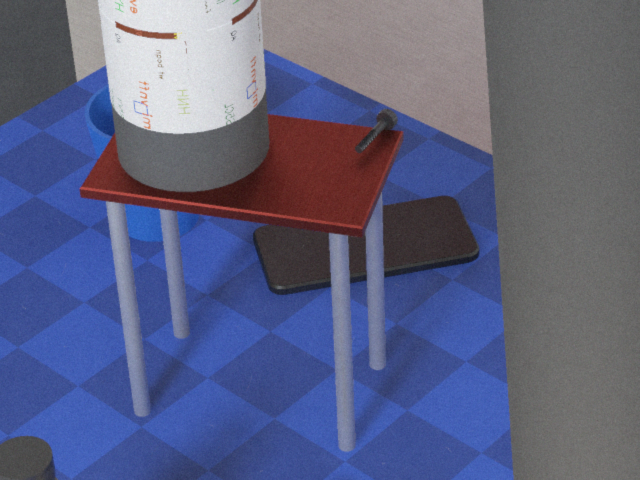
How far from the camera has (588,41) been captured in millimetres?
511

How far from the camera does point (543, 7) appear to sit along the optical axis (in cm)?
51.0

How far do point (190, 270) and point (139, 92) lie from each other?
28.1 centimetres

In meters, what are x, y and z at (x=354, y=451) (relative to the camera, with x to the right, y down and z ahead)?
(0.021, 0.128, 1.146)

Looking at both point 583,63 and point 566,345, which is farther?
point 566,345

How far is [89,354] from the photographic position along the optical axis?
1.225 m

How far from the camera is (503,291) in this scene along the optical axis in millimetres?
605

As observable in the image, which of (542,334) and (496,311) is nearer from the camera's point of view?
(542,334)

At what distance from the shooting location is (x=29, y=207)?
4.437ft

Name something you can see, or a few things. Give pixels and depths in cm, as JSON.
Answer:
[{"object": "phone", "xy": [405, 246], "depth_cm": 128.8}]

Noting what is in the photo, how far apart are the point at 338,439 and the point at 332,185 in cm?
17.4

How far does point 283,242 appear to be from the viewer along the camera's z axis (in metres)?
1.296

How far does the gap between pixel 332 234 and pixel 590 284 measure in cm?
48.6

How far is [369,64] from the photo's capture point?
123.00 inches

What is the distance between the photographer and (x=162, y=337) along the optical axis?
4.054 feet

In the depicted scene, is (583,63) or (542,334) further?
(542,334)

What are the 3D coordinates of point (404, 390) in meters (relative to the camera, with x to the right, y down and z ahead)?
(0.053, 0.094, 1.187)

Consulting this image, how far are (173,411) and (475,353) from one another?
19.7 centimetres
